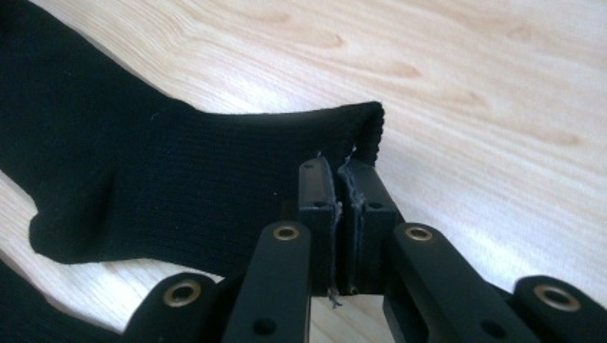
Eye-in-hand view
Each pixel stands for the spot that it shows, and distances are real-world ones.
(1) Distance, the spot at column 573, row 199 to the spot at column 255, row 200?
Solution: 143 mm
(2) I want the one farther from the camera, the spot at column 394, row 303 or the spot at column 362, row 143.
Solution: The spot at column 362, row 143
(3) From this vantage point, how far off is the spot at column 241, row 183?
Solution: 132 mm
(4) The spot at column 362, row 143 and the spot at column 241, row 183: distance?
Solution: 53 mm
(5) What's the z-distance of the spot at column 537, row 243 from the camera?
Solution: 134 mm
